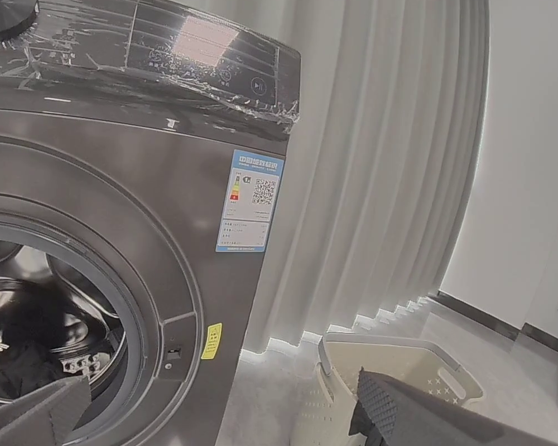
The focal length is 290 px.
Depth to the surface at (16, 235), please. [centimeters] 18.3
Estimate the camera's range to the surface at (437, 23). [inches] 49.6
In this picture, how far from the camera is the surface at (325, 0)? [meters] 0.819
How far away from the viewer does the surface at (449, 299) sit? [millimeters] 2188
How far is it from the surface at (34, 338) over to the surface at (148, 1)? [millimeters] 657
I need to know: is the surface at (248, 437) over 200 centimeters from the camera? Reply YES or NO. NO.
